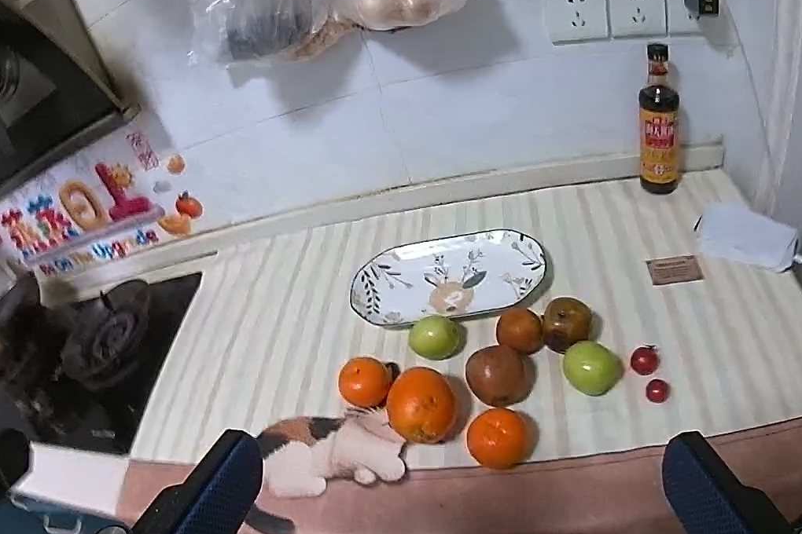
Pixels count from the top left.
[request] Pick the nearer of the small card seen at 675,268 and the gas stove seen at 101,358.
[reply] The small card.
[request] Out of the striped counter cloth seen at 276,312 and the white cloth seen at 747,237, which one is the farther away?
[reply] The striped counter cloth.
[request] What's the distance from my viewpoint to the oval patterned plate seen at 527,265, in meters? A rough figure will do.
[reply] About 0.66 meters.
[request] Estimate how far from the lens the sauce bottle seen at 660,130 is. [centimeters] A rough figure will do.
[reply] About 65 centimeters.
